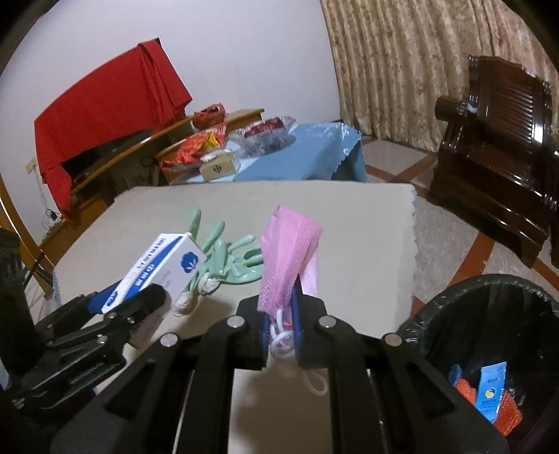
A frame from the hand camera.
Which lies at the greater depth: the spot at pixel (423, 90) or the spot at pixel (366, 315)?
Looks like the spot at pixel (423, 90).

the spot at pixel (256, 309) further than 6 centimeters from cam
Write 1 for yes and 0 for no.
1

Next, the distance between the spot at pixel (459, 197) and the spot at pixel (423, 90). Give it in centimetres.
Roughly 114.9 centimeters in a straight line.

Going by depth from the camera, is the spot at pixel (369, 111) the nearer one relative to the spot at pixel (282, 153)? Write 1 for yes and 0 for no.
0

So how far away from us is the spot at pixel (437, 113) in this picture? Give it in centimetres.
Close to 73.1 centimeters.

